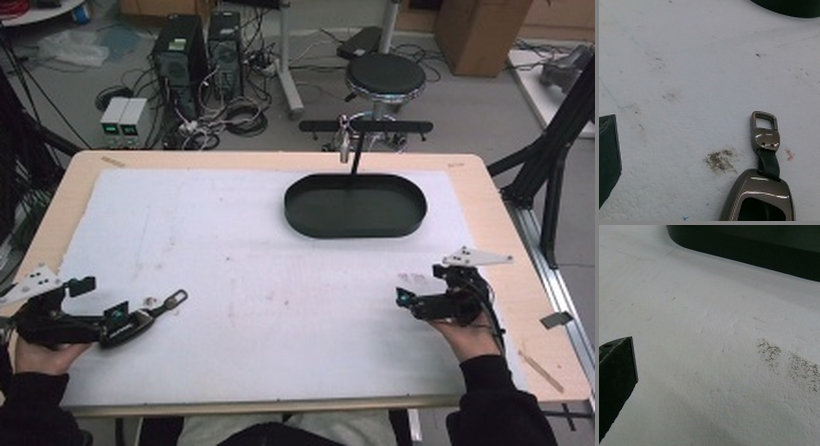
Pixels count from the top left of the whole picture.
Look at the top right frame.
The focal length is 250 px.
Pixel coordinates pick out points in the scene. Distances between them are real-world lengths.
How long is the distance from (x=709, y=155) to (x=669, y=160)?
2.9 cm

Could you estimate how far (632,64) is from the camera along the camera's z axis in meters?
0.24

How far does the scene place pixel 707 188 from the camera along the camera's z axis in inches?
6.36

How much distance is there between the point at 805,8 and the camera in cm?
38.4

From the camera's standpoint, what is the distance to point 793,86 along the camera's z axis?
0.26 metres

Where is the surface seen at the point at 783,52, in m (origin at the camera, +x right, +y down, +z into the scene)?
(0.092, -0.072, 0.309)

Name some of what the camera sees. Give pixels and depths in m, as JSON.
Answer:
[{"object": "key fob", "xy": [754, 205], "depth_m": 0.146}, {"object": "black tray", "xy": [810, 1], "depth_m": 0.377}]

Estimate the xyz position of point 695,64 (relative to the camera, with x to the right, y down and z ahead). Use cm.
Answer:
(-1.4, -4.7, 25.6)

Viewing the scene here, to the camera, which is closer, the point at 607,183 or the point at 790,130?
the point at 607,183

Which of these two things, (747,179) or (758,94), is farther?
(758,94)

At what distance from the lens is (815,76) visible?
283 mm

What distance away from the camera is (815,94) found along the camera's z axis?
0.26 m

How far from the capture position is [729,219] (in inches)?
5.34

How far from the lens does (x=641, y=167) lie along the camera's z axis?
0.535 feet

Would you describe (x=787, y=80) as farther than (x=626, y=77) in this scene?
Yes

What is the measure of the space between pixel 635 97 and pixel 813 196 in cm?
15.6

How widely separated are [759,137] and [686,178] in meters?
0.06

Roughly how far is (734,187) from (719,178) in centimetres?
1.8
